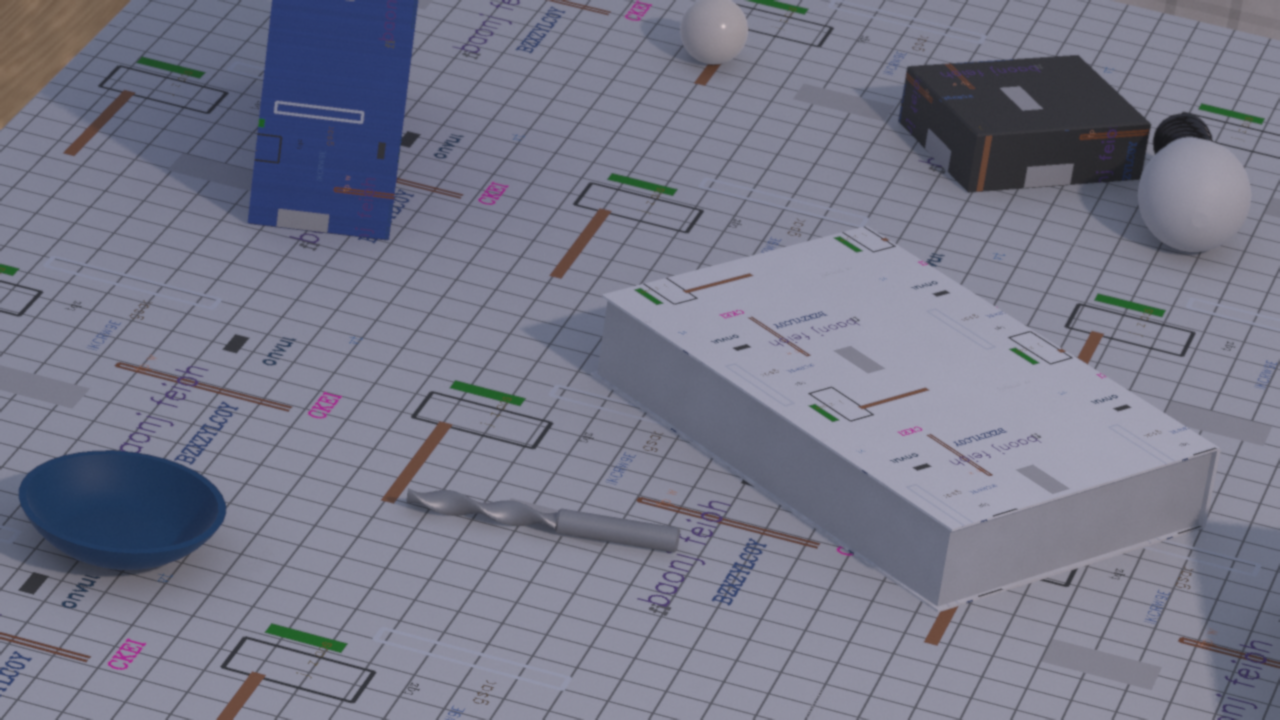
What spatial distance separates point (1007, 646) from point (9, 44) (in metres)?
2.57

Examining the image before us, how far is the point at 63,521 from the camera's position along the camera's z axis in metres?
2.17

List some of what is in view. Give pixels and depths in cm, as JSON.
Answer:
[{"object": "bulb", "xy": [1192, 187], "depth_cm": 247.4}]

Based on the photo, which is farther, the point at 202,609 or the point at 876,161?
the point at 876,161

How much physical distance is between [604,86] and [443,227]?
169 mm

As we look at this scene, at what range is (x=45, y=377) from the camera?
227.4cm

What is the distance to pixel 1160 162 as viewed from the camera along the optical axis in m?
2.48

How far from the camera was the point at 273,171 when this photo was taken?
2.40 meters

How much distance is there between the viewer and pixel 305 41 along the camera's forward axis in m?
2.37

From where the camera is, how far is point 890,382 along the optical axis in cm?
228.3

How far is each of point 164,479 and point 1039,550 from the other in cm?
32.9

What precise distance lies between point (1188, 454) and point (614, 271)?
0.913ft

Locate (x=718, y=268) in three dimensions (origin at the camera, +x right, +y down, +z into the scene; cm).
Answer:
(3.1, -3.6, 235.1)

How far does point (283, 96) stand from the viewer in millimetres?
2385

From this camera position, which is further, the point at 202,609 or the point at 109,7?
the point at 109,7

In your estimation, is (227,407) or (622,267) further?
(622,267)

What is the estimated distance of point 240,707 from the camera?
2077mm

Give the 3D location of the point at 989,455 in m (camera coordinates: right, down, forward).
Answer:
(0.132, 0.036, 2.240)
